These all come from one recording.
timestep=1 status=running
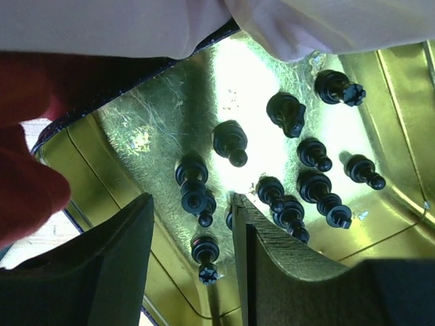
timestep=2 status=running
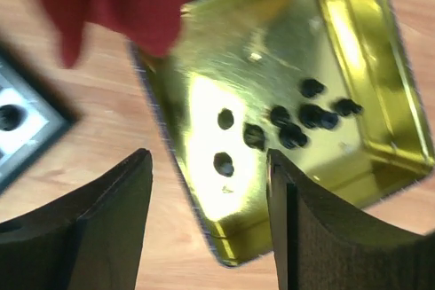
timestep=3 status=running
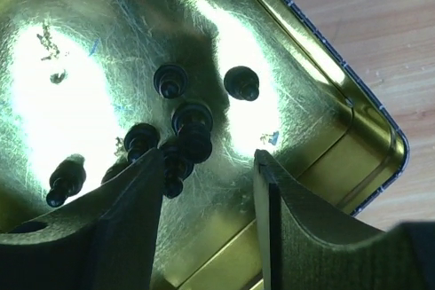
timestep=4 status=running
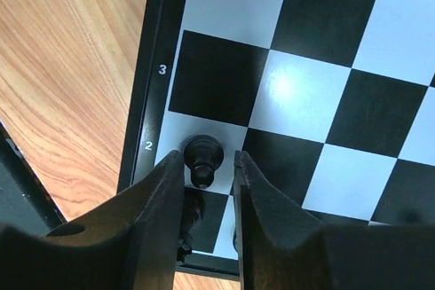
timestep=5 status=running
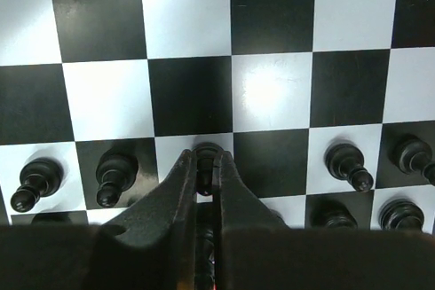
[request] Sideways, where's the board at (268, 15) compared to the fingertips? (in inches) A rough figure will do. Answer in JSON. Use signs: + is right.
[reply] {"right_in": 1}
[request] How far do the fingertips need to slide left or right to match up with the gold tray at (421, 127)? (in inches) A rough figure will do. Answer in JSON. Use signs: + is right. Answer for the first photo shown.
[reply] {"right_in": 5}
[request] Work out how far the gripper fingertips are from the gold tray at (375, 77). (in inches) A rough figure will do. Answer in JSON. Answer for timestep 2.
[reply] {"result_in": 8}
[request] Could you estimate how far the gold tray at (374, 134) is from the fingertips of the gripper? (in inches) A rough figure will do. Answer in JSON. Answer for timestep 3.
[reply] {"result_in": 3}
